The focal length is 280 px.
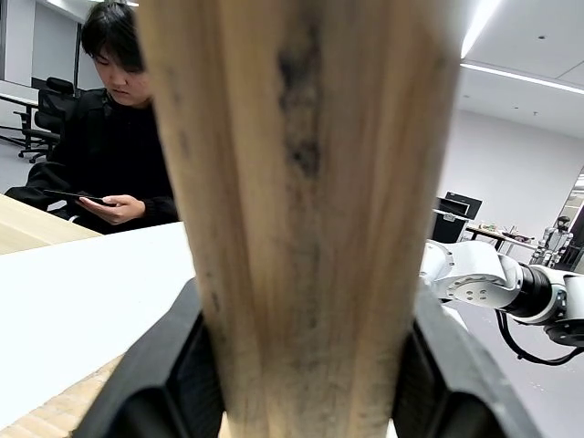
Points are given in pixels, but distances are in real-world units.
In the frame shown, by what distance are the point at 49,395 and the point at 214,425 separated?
25.1cm

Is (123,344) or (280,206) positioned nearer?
(280,206)

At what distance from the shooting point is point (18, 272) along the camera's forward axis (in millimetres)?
349

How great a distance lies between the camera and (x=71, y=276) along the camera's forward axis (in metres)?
0.376

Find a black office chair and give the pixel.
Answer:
(57,91)

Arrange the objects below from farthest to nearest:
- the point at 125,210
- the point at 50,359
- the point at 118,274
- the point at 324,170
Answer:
the point at 125,210 > the point at 118,274 > the point at 50,359 > the point at 324,170

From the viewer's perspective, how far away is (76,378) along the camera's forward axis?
243 mm

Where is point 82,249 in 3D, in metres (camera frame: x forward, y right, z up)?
(0.446, -0.351, -0.016)

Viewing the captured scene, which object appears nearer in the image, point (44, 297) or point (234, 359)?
point (234, 359)

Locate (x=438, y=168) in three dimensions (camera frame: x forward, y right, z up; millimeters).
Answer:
(47, 23, 12)

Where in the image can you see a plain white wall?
[521, 155]

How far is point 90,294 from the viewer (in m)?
0.353

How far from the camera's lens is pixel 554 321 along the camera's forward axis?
0.300 m

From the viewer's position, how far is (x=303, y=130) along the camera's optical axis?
0.140 feet

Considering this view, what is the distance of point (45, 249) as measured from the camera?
41.4 centimetres

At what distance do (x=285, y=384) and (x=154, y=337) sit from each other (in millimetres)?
31

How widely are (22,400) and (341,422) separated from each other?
27.8 centimetres

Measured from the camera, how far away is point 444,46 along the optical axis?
39 mm

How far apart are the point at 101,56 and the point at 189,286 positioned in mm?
1049
